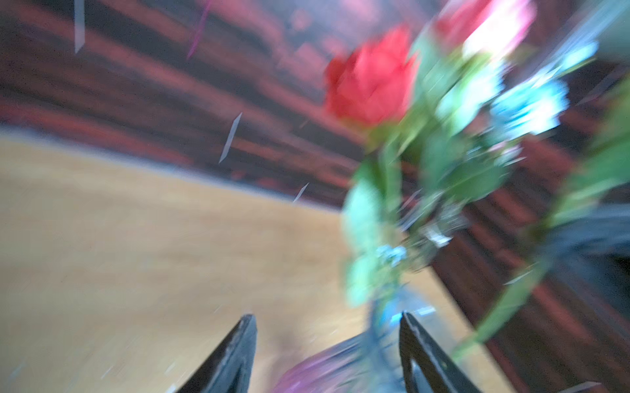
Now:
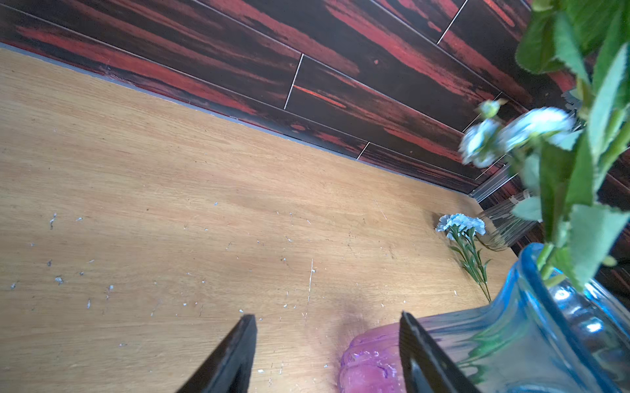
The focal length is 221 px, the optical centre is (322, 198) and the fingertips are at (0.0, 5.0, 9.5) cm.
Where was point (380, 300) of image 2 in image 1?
[312, 333]
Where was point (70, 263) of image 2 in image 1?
out of view
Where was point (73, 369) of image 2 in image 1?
out of view
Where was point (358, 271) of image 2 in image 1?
[290, 309]
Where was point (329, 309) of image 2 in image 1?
[264, 349]
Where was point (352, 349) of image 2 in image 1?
[283, 383]
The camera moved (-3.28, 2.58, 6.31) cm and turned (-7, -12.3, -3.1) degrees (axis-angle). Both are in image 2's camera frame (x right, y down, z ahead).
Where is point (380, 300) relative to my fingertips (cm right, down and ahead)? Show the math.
Same point in image 1: (312, 333)
Lens distortion: small
With the camera's turn undone = (312, 333) rotated by (7, 12.3, 3.1) degrees = (353, 300)
Parallax in x = 353 - 380 = -27 px
Pixels from centre = 353 - 322 = 31 px
Depth = (focal length * move right - pixels from centre * move ahead) / parallax = (221 * (-3.28) - 31 * 6.31) / (-27) = (-724.88 - 195.61) / (-27) = -920.49 / (-27) = 34.1 cm
Right of the camera ~ 8.8 cm
Down from the camera ~ 14.6 cm
Offset = (right, down, depth) - fingertips = (8.8, 14.6, 34.1) - (0.0, 5.0, 9.5) = (8.8, 9.6, 24.6) cm
Between the fingers? no
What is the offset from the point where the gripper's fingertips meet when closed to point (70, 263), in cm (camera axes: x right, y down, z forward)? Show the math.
Same point in image 1: out of view, so can't triangulate
Depth by eye ~ 20.5 cm
Right of the camera ~ -23.5 cm
Down from the camera ~ 5.6 cm
Offset = (right, down, depth) - fingertips = (-23.5, 5.6, 20.5) - (0.0, 5.0, 9.5) = (-23.5, 0.6, 11.0) cm
Between the fingers? no
